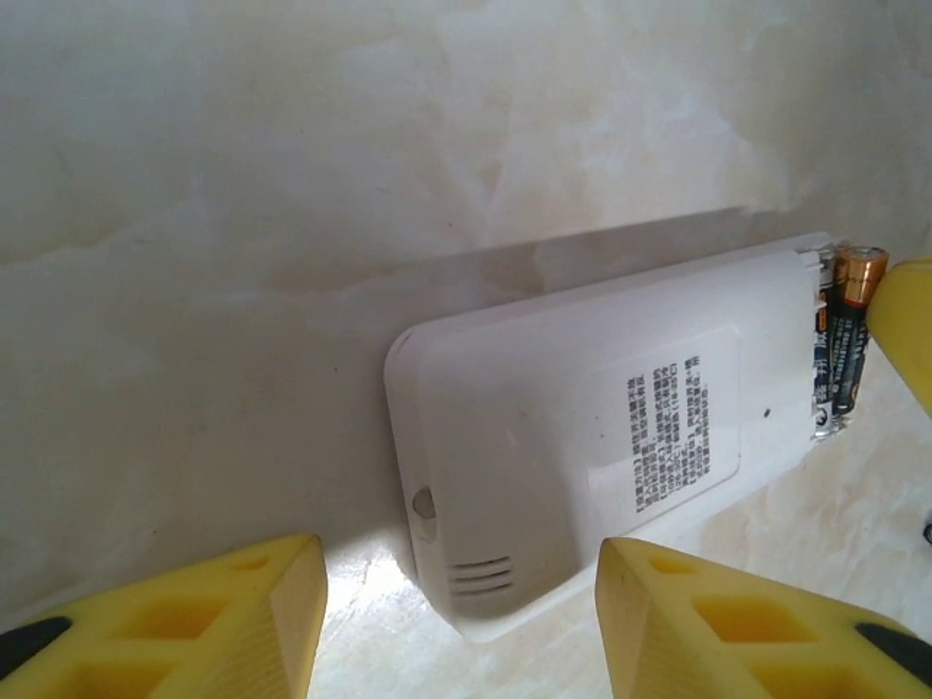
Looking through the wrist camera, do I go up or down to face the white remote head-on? up
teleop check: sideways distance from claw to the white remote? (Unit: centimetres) right: 2.0 cm
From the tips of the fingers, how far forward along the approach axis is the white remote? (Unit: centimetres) about 1.0 cm
